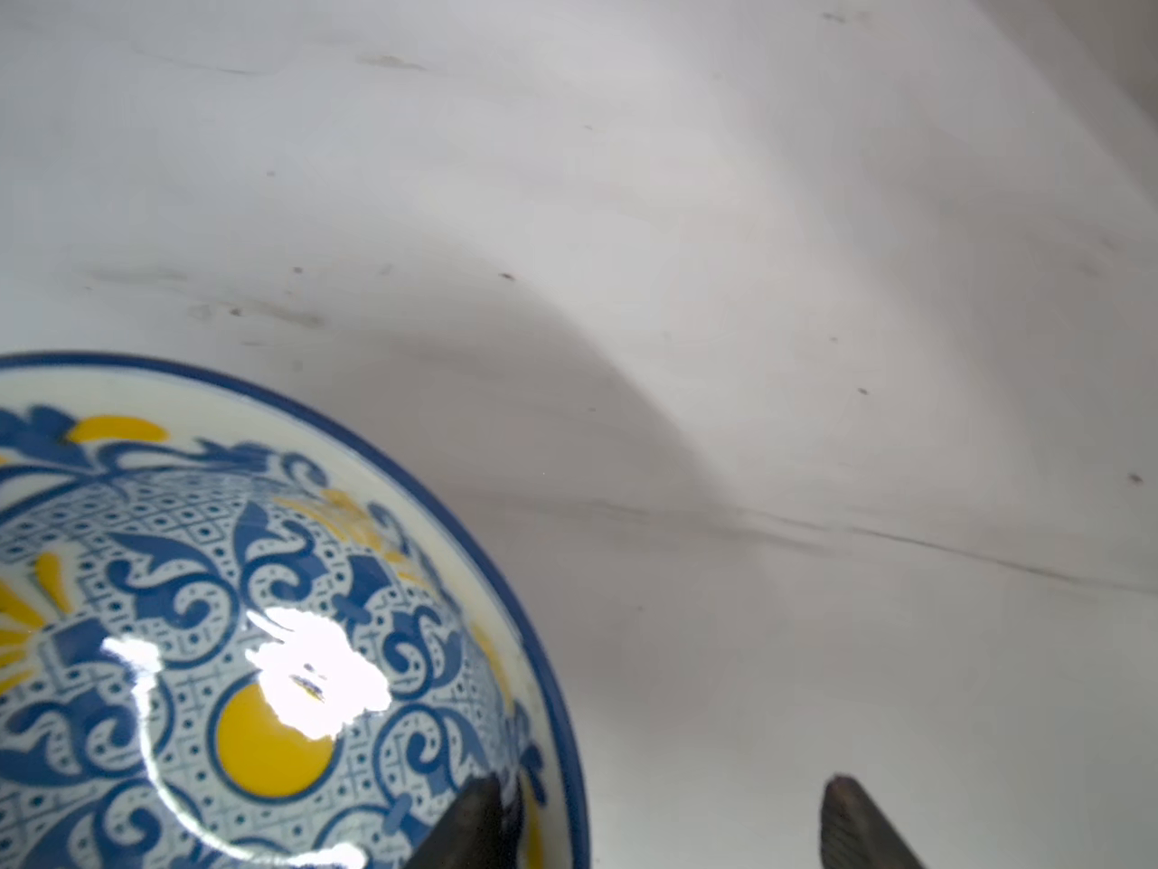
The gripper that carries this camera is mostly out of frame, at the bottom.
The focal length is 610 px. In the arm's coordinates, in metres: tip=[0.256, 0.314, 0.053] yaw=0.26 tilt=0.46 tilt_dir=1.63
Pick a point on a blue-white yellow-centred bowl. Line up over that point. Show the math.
Blue-white yellow-centred bowl: pixel (141, 704)
Where the gripper would land: (631, 707)
Offset right in the picture ≈ -0.092 m
Offset up in the picture ≈ 0.009 m
Picture right, in the arm's axes = (cos(yaw), sin(yaw)) = (cos(0.26), sin(0.26)) = (0.966, 0.257)
Picture up, in the arm's axes = (-sin(yaw), cos(yaw)) = (-0.257, 0.966)
Move = offset right * picture right + offset up * picture up = -0.092 * (0.966, 0.257) + 0.009 * (-0.257, 0.966) = (-0.091, -0.015) m
Goal = tip + move = (0.256, 0.314) + (-0.091, -0.015) = (0.165, 0.299) m
Length of the move = sqrt((-0.091)^2 + (-0.015)^2) = 0.092 m
Lined up to begin with (within 0.02 m)? 0.092 >= 0.02, so no
